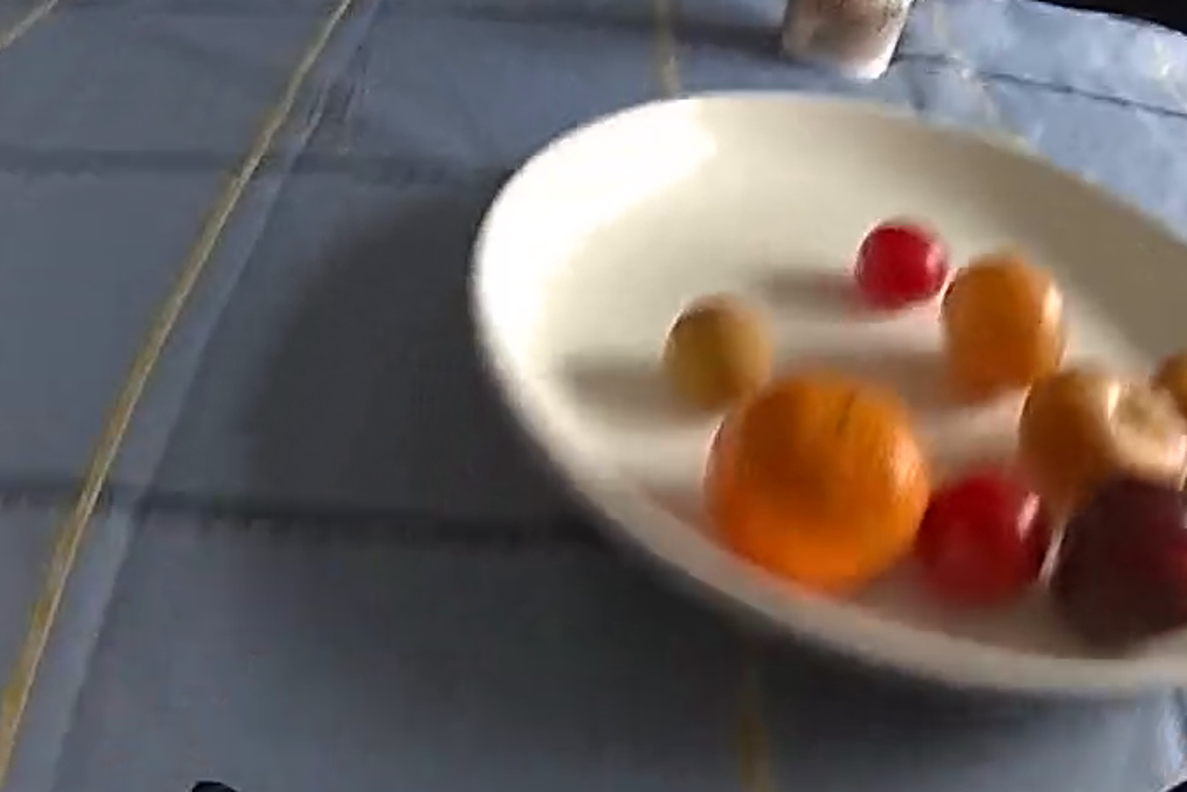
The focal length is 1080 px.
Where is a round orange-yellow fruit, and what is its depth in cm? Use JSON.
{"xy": [819, 476], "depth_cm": 21.6}
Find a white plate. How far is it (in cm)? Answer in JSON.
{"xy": [652, 208], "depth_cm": 33.1}
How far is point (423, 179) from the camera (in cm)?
35.6
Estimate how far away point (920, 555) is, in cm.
23.5
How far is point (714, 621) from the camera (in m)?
0.242
